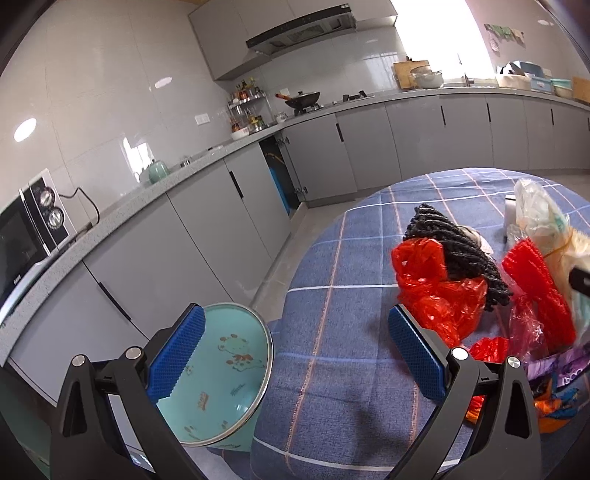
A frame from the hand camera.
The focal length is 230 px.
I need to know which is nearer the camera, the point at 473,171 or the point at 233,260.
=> the point at 473,171
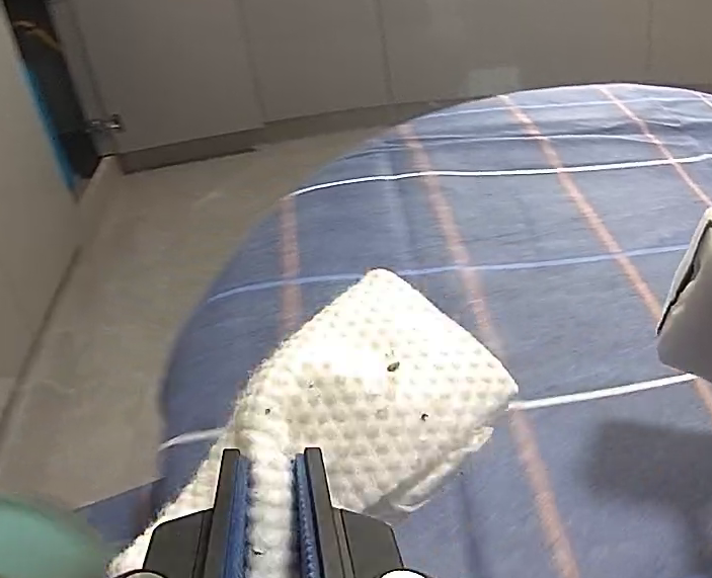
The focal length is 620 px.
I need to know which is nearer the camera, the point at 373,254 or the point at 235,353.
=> the point at 235,353
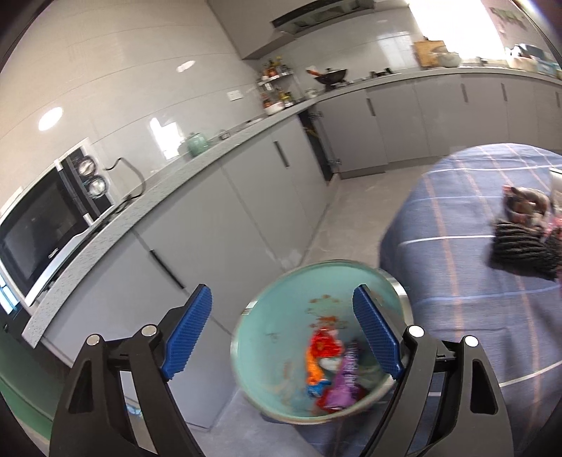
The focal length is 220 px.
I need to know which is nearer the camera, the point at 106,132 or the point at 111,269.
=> the point at 111,269
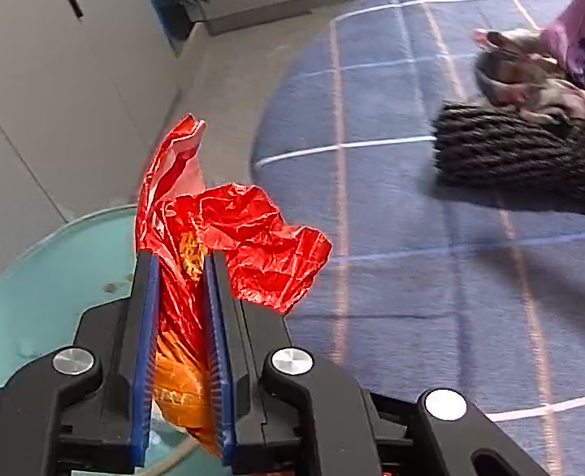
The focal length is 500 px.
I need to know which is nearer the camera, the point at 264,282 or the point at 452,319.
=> the point at 264,282
